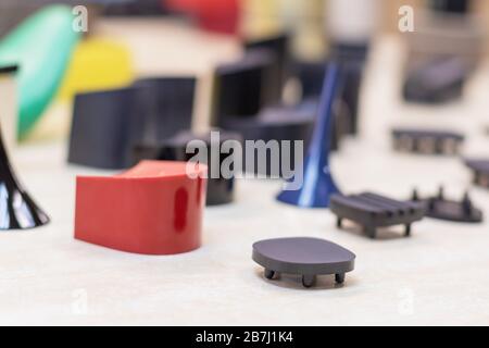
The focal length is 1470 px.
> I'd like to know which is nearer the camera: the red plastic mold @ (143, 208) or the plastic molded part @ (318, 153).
The red plastic mold
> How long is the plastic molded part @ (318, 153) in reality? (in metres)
0.073 metres
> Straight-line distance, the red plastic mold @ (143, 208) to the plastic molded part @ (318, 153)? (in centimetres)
13.3 centimetres
